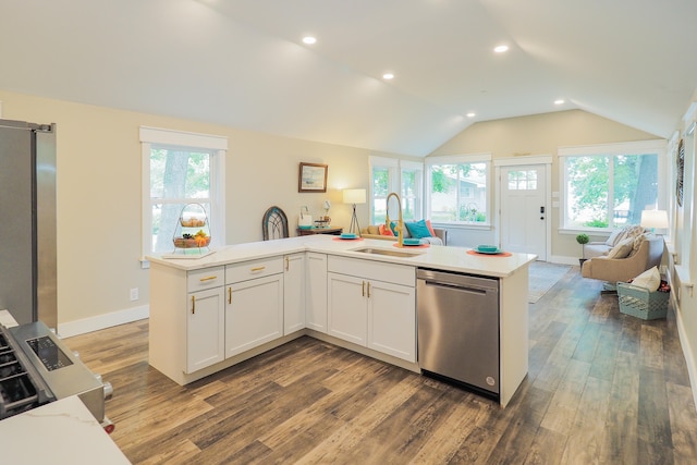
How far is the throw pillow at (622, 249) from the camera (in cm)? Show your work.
Endpoints: (610, 258), (632, 238)
Physical span ~ 37.0 cm
Span in pixels = sqrt((632 - 610)**2 + (258 - 238)**2) = 30 px
Focal length ~ 380 px
Depth = focal length * physical span / span in pixels = 380 * 37.0 / 30 = 468.7 cm
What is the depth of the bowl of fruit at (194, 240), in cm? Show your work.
Endpoints: (173, 242), (210, 236)
Physical span ~ 27.8 cm
Span in pixels = sqrt((210 - 173)**2 + (242 - 236)**2) = 37 px
Depth = focal length * physical span / span in pixels = 380 * 27.8 / 37 = 285.5 cm
